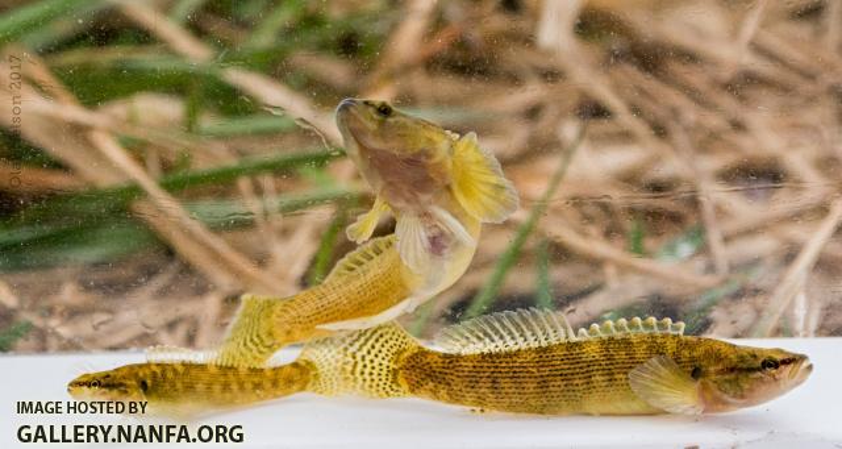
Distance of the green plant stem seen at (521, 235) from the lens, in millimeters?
Approx. 233mm.
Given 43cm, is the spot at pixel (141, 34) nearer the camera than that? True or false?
True.
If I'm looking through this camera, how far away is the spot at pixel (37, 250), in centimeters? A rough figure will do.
Approx. 23cm.
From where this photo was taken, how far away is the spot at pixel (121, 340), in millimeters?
Approx. 234mm.
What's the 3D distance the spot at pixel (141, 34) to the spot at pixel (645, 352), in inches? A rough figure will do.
Approx. 3in.
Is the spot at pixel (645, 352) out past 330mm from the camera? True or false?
False.
